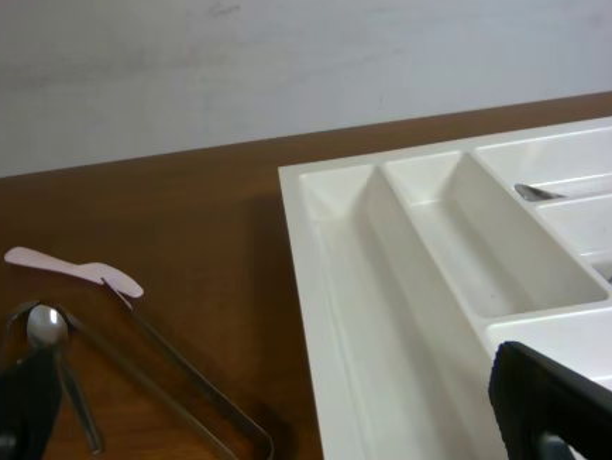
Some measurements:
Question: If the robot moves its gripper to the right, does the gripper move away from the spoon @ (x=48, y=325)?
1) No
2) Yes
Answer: 2) Yes

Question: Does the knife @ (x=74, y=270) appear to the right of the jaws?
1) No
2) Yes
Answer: 1) No

